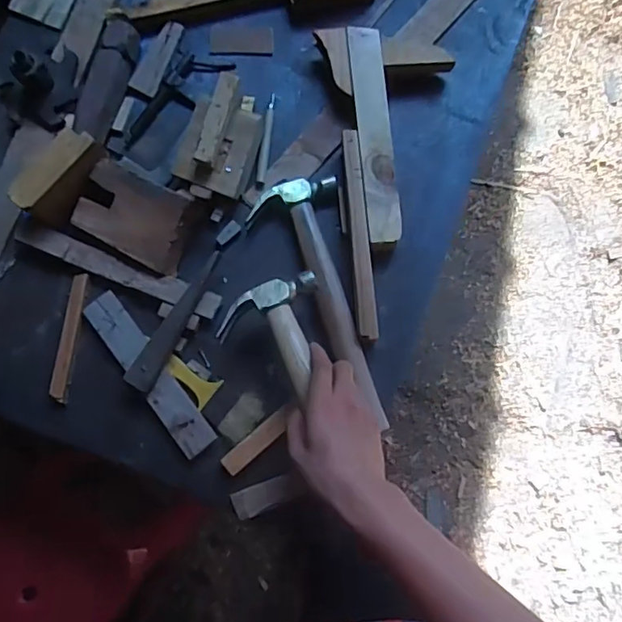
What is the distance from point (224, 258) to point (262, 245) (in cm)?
5.1

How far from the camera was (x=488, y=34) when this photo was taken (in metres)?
0.747

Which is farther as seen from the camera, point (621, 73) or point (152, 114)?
point (621, 73)

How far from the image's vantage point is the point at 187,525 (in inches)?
50.77

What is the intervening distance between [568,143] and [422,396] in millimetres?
889

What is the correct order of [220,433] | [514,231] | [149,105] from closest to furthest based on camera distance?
[220,433] < [149,105] < [514,231]

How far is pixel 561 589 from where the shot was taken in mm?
1380

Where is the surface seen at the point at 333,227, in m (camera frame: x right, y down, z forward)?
(0.028, -0.105, 0.678)

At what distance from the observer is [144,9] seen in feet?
2.425

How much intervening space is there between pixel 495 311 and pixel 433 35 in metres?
0.879

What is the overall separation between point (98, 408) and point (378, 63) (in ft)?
1.786

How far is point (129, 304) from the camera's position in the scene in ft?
2.181

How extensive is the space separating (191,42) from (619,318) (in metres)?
1.319

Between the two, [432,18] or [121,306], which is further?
[432,18]

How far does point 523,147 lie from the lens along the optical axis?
62.88 inches

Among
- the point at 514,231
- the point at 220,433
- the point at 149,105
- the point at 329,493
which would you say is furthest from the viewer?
the point at 514,231

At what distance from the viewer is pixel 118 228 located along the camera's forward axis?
0.665 metres

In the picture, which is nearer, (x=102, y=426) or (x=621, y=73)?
(x=102, y=426)

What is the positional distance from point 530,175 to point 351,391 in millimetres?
1300

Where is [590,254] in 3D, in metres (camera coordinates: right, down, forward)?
(0.792, -0.162, 1.530)

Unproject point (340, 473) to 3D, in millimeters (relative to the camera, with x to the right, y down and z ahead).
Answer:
(26, 141, 474)

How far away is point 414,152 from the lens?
2.325 ft

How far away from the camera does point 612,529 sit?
4.621ft
